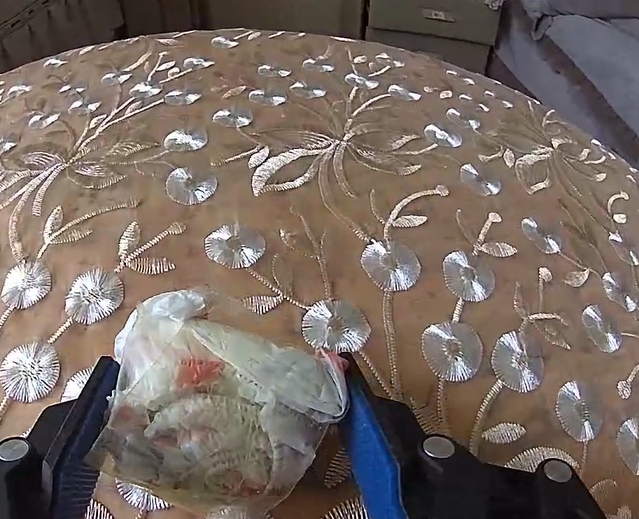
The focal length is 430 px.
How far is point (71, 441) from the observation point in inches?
2.74

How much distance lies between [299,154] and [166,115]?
8.8 centimetres

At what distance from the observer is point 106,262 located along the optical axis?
15.7 cm

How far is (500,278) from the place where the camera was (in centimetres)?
17.2

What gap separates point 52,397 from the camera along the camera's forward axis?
0.381 ft

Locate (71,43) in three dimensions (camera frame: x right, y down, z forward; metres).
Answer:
(-0.506, -0.474, 0.724)

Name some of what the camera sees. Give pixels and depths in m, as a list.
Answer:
- nightstand (430,12): 1.125 m
- tablecloth (297,187): 0.198 m

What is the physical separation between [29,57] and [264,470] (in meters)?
0.80

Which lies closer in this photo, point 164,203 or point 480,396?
point 480,396

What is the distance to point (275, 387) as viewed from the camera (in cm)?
9.6

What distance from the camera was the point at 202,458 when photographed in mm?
87

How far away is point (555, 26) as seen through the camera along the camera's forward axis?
939 mm

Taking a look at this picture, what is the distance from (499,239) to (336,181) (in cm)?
8.2

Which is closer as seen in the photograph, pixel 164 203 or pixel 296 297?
pixel 296 297

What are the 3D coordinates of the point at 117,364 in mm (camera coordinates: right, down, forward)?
(-51, 27, 99)

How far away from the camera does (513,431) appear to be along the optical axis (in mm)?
128

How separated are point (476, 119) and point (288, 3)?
57.58 inches
